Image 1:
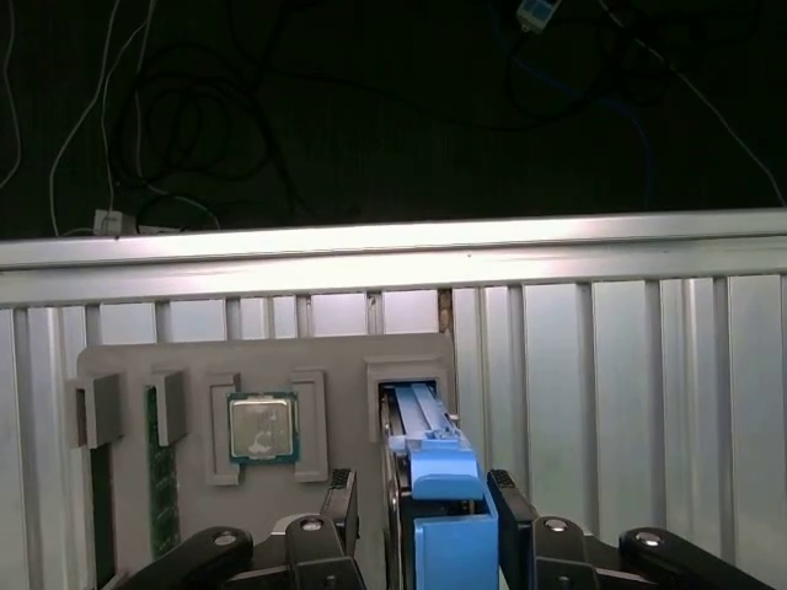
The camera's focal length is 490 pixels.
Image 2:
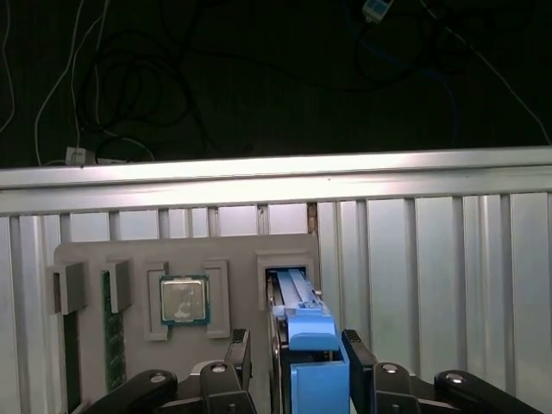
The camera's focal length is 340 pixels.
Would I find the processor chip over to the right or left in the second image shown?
left
